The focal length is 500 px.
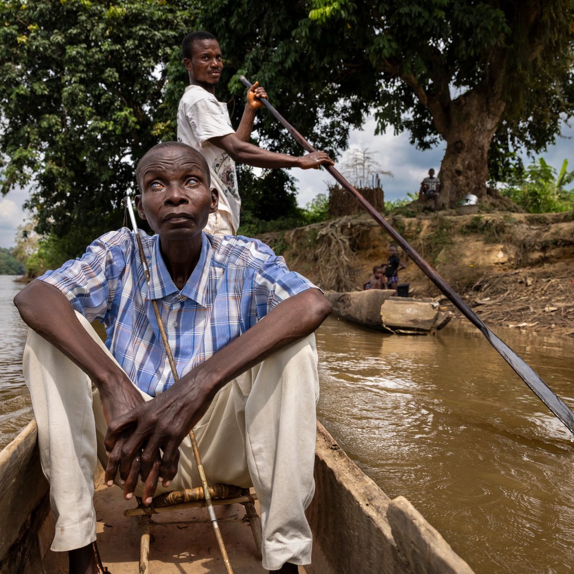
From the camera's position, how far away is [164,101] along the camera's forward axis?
11.4 meters

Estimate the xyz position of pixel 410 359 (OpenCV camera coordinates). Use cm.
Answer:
(112, 66, 456)

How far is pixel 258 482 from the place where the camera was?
1.23 m

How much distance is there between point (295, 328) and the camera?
4.10 ft

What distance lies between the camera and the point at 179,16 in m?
12.4

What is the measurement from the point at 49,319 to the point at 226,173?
1692mm

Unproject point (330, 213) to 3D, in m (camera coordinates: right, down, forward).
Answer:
(1.03, -1.76, 12.02)

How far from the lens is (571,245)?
8227 mm

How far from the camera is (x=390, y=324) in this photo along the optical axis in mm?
6121

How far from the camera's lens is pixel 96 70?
1223 cm

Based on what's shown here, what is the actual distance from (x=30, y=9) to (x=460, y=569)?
49.6 ft

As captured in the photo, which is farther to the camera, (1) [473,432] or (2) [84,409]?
(1) [473,432]

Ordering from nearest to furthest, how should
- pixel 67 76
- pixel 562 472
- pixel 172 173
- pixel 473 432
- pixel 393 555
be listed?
pixel 393 555, pixel 172 173, pixel 562 472, pixel 473 432, pixel 67 76

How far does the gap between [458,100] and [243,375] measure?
1069 centimetres

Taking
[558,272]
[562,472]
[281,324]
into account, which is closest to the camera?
[281,324]

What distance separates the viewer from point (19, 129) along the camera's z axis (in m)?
13.1

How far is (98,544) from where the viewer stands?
5.16ft

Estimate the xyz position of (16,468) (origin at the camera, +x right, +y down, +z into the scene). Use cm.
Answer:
(-68, 46, 127)

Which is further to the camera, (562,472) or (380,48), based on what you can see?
(380,48)

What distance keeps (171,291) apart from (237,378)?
0.35 metres

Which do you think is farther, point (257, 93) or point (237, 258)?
point (257, 93)

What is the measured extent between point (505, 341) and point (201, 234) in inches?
184

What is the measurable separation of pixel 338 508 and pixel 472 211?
31.4 ft
